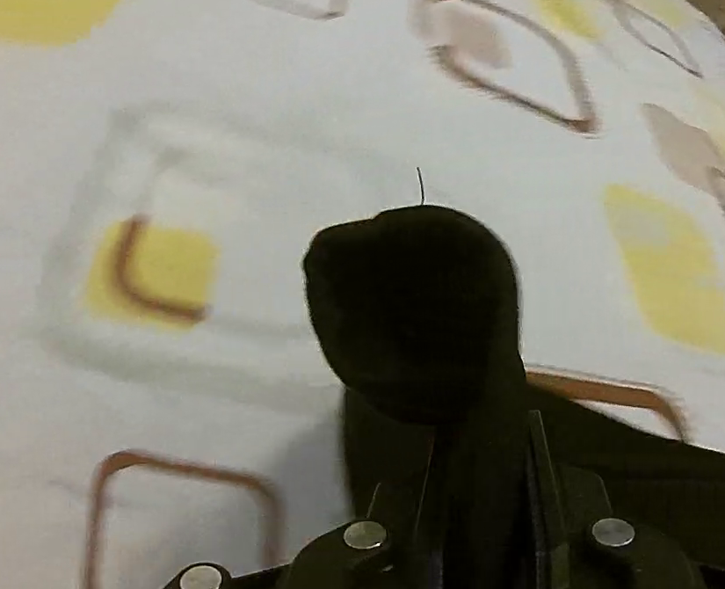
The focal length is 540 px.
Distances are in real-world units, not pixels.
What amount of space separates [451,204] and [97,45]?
358 millimetres

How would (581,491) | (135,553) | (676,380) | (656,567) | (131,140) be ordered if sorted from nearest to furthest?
(656,567) → (581,491) → (135,553) → (131,140) → (676,380)

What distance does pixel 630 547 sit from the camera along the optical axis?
6.7cm

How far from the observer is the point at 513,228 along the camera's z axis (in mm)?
463

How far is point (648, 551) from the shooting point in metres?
0.07

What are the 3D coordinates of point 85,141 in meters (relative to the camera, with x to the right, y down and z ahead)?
(-0.216, -0.111, 0.361)

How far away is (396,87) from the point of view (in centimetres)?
51.1

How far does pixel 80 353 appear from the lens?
28.9 cm

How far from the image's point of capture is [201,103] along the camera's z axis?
415 mm

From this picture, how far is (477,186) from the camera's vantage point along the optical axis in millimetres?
475

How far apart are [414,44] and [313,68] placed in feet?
0.48

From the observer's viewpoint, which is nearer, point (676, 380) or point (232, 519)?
point (232, 519)

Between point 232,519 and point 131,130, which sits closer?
point 232,519

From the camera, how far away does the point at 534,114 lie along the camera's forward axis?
578 millimetres

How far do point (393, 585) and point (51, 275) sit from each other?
0.32 m

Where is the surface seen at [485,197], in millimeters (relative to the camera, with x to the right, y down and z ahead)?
(109, -88, 472)

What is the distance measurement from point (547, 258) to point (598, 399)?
136 millimetres

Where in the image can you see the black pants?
(415, 314)

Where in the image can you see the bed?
[46,235]
